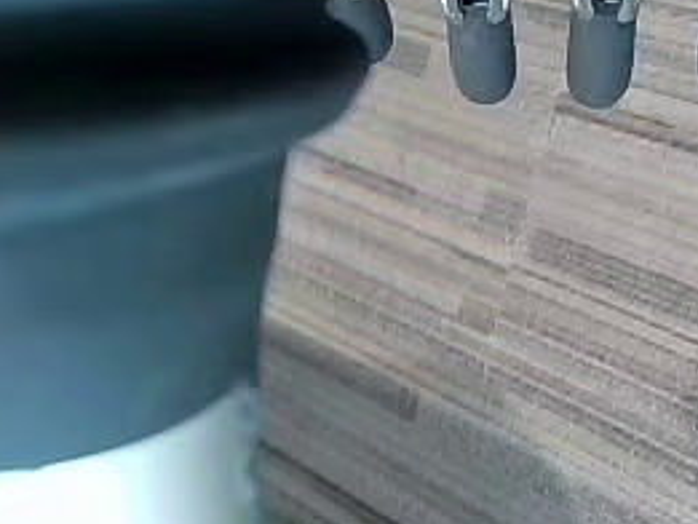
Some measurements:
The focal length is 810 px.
* **range to the spot at (410,105):** 69.6 cm
* **range to the spot at (576,298):** 61.3 cm
* **range to the spot at (247,209):** 7.1 cm
